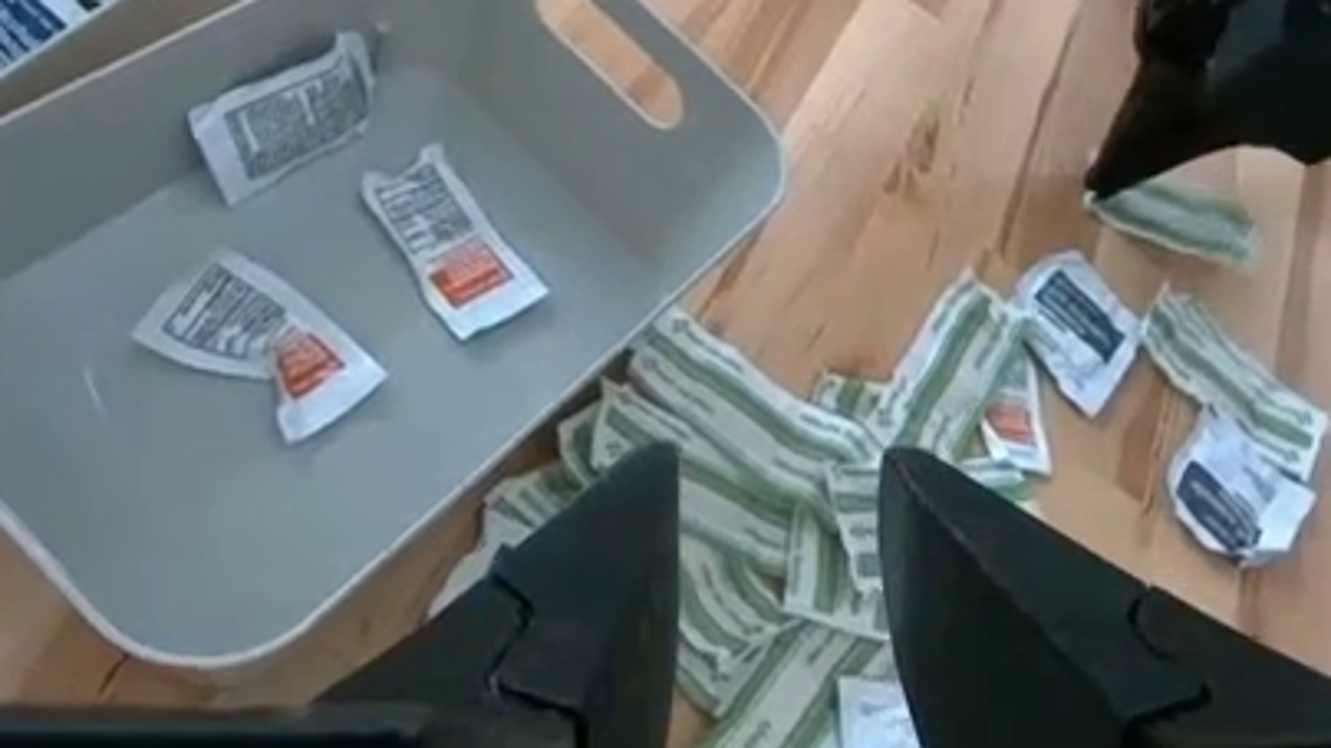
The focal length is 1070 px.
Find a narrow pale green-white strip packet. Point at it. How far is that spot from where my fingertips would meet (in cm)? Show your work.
Where the fingertips would meet: pixel (778, 504), depth ≈ 11.0 cm
Narrow pale green-white strip packet: pixel (1217, 374), depth ≈ 41.3 cm
Forward = object depth − fingertip depth = 41.3 − 11.0 = 30.3 cm
Right of the fingertips ≈ 19.9 cm
Down from the fingertips ≈ 0.3 cm
Total distance = √(forward² + right² + down²) = √(30.3² + 19.9² + 0.3²) = 36.3 cm
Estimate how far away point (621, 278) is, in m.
0.339
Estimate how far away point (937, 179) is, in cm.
41.6
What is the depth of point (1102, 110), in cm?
47.1
